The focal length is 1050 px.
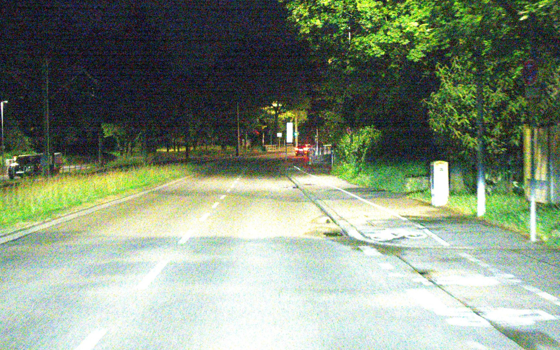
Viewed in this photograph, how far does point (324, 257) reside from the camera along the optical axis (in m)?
15.4

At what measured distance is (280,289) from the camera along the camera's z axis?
38.9ft

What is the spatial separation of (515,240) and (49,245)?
297 inches

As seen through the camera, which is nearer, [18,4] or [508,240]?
[508,240]

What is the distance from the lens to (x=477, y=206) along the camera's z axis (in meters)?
23.2

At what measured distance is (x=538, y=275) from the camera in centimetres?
1305

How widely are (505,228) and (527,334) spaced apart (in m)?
10.3

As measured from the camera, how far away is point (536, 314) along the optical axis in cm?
1002

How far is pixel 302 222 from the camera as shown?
23.1m

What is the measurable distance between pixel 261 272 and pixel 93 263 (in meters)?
2.51

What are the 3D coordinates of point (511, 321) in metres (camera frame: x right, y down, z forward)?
(2.13, 1.34, 9.70)

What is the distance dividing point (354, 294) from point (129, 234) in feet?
27.1

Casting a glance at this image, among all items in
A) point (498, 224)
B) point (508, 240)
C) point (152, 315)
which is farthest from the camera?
point (498, 224)

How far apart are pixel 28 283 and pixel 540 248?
313 inches

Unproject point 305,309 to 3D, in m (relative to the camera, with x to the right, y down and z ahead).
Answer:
(0.25, 1.31, 10.36)

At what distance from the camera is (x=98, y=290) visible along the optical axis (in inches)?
457

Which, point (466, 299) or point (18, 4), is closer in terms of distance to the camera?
point (466, 299)

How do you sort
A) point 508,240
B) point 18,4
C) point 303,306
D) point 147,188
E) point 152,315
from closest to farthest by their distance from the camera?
point 152,315, point 303,306, point 508,240, point 147,188, point 18,4

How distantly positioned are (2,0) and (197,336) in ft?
159

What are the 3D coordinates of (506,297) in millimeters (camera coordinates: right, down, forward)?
(2412, 1295, 11195)

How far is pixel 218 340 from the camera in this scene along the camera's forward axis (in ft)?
28.1

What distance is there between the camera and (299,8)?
2965cm

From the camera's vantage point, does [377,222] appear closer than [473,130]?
Yes
